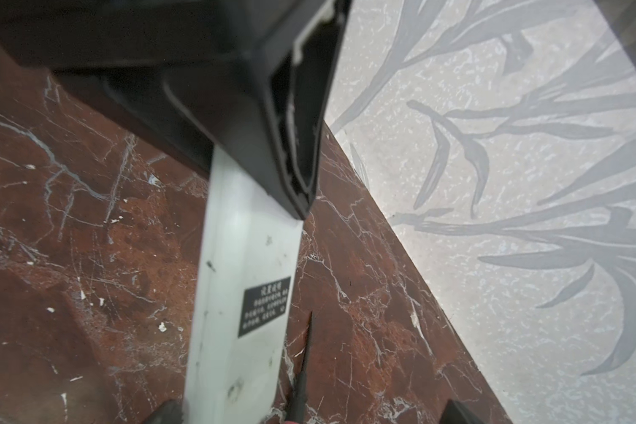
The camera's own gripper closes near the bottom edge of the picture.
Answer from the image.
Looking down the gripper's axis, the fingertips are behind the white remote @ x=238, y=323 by 2 cm.
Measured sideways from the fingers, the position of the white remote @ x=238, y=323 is 2 cm left.
